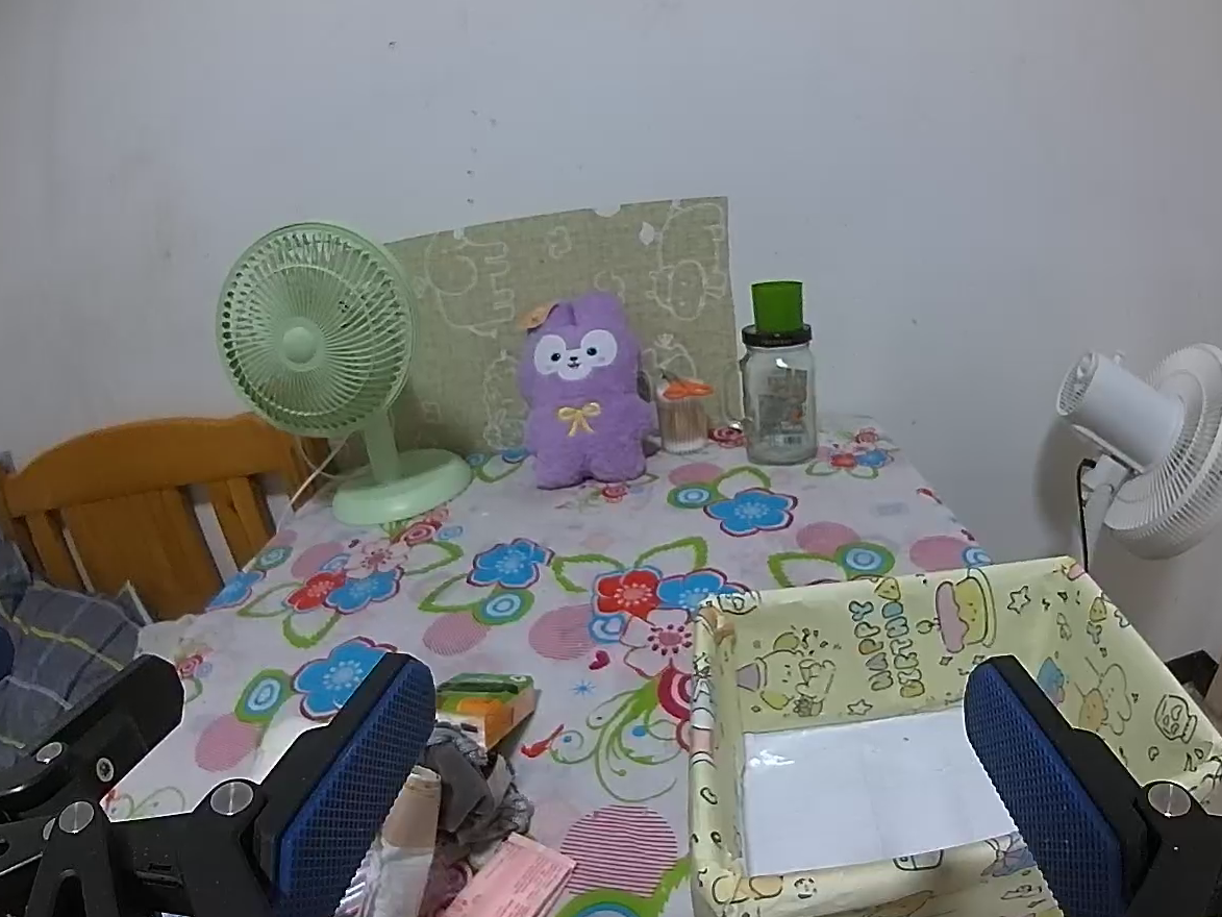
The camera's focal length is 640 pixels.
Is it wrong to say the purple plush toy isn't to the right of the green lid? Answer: No
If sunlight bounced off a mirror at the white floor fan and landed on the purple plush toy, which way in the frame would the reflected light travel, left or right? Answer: Left
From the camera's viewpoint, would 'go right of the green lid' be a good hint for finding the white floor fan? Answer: Yes
